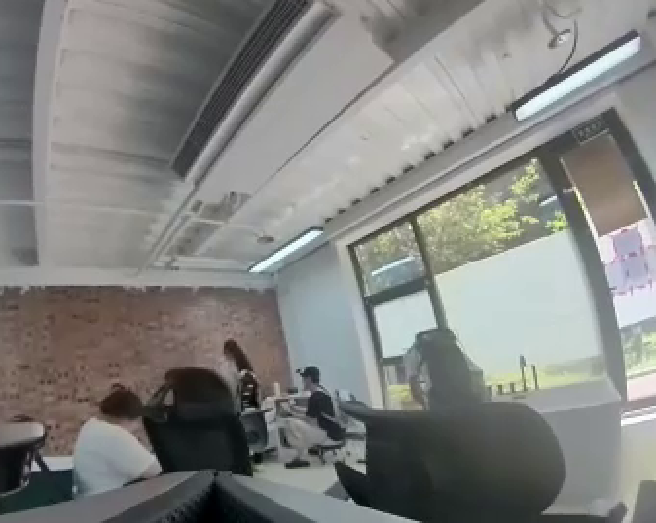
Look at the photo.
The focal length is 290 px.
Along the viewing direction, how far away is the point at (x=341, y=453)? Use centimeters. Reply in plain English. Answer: The range from the camera to the point at (x=341, y=453) is 479.0 centimeters.
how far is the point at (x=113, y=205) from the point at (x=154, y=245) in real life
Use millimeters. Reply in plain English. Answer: distance from the point at (x=154, y=245) to the point at (x=113, y=205) is roughly 1317 millimeters
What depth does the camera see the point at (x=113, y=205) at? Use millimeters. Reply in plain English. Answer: The point at (x=113, y=205) is at a depth of 3488 millimeters.
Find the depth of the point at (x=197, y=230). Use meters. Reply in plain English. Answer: Seen from the camera, the point at (x=197, y=230) lies at a depth of 4.923 meters.
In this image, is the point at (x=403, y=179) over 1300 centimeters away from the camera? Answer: no
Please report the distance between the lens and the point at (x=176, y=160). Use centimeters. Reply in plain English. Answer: The depth of the point at (x=176, y=160) is 288.1 centimeters.
